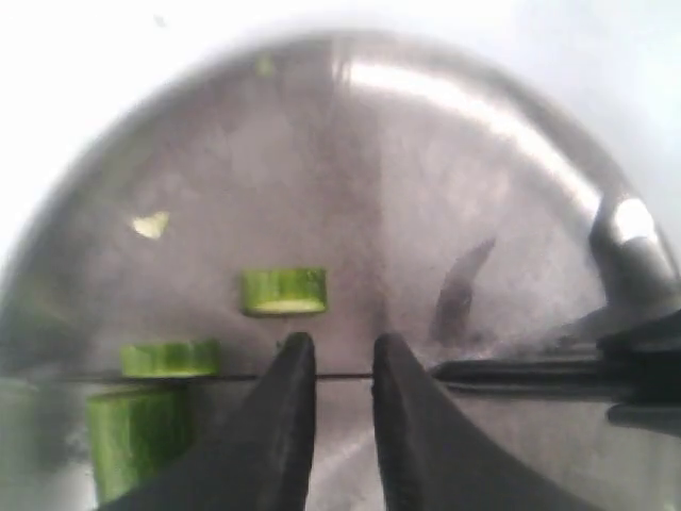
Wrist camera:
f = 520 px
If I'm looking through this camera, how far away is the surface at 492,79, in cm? 21.9 centimeters
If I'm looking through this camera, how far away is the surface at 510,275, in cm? 20.7 centimeters
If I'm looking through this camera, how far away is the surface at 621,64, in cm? 24.6 centimeters
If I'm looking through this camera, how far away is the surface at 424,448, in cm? 7.3 centimeters
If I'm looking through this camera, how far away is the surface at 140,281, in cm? 16.8 centimeters
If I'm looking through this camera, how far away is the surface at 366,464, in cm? 17.9 centimeters
